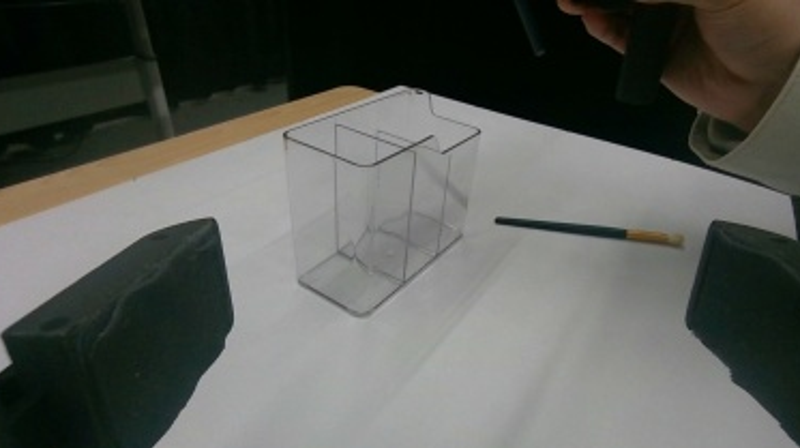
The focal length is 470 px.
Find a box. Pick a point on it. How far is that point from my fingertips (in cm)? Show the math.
Where the fingertips would meet: pixel (468, 265), depth ≈ 11.2 cm
Box: pixel (408, 151), depth ≈ 25.0 cm
Forward = object depth - fingertip depth = 25.0 - 11.2 = 13.8 cm
Right of the fingertips ≈ -2.0 cm
Down from the fingertips ≈ -5.9 cm
Straight-line distance = √(forward² + right² + down²) = √(13.8² + (-2.0)² + (-5.9)²) = 15.1 cm
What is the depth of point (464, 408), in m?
0.239
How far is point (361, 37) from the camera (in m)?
1.172
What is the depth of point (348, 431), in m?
0.222
